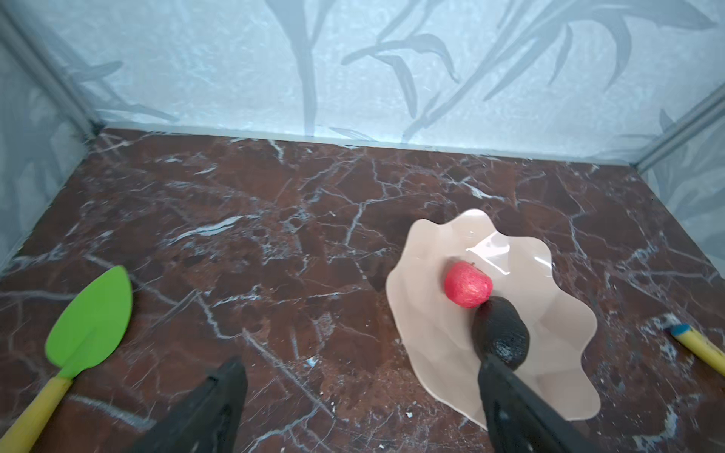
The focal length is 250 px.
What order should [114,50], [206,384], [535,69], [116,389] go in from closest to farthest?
[206,384] → [116,389] → [114,50] → [535,69]

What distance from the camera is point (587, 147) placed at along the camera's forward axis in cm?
60.5

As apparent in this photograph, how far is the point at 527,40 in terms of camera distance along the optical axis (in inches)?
16.42

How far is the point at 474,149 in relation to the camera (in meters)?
0.57

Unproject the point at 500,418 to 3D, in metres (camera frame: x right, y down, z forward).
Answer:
(0.044, 0.057, 0.080)

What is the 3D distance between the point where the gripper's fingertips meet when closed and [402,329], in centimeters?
20.5

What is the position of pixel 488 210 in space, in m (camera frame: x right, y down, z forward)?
(0.233, -0.025, 0.464)

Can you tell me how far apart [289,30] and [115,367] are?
1.503ft

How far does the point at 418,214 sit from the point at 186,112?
0.46 m

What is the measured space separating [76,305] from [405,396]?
387 mm

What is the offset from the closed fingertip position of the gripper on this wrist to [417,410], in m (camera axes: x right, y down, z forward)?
(0.066, 0.147, 0.197)

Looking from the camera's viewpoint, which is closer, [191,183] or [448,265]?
[448,265]

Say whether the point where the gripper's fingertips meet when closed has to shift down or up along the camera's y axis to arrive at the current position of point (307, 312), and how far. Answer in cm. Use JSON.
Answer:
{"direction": "down", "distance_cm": 5.5}

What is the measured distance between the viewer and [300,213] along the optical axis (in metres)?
0.41

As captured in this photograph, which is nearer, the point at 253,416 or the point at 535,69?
the point at 253,416

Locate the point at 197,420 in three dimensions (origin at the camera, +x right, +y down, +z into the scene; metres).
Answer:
(-0.044, 0.050, 0.069)

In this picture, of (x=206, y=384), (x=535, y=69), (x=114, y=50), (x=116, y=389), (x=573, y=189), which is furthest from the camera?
(x=573, y=189)

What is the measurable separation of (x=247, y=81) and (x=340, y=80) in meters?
0.16

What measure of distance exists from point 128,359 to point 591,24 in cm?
76.9

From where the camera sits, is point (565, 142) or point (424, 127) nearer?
point (424, 127)

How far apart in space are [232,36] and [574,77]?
59.5 cm

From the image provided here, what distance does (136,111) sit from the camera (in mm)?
462

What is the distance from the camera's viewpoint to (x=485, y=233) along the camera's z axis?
1.221ft

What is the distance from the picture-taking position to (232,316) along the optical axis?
31.4 cm

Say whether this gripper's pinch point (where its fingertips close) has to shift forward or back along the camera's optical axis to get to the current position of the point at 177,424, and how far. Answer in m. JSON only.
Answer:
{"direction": "back", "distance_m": 0.030}

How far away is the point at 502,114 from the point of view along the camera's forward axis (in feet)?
1.70

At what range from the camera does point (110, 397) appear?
25.9cm
